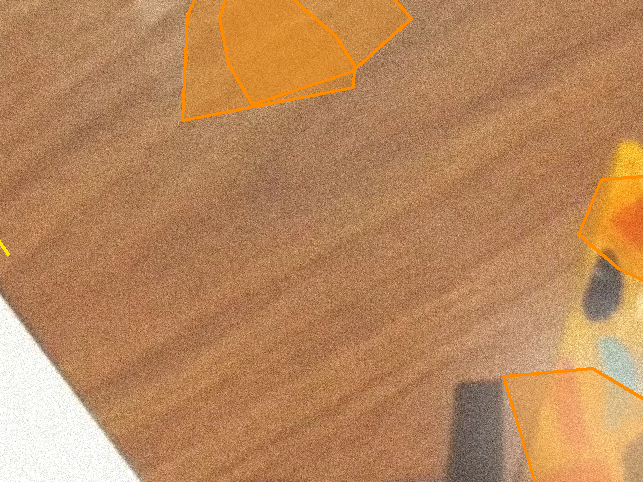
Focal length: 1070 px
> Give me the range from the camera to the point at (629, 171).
about 16.3 centimeters
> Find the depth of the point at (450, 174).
about 26.8 centimeters
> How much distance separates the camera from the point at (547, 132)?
about 26.2 centimeters
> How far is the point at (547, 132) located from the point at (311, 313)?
about 7.6 centimeters
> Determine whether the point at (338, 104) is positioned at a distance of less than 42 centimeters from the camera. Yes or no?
yes
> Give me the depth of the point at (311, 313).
about 28.0 centimeters
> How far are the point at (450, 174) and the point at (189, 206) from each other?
about 6.7 centimeters
